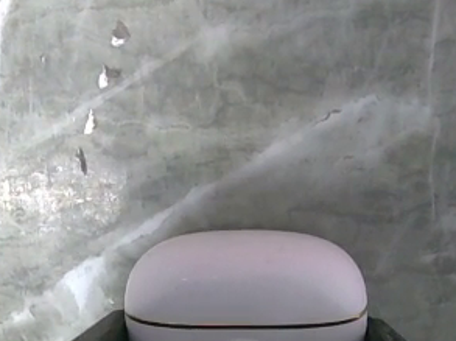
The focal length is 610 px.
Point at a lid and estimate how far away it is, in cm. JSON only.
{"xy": [210, 279], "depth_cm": 12.5}
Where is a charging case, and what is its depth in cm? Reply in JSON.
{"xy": [245, 321], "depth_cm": 12.4}
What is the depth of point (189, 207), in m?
0.141
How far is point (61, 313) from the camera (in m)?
0.152
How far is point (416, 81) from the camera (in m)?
0.130
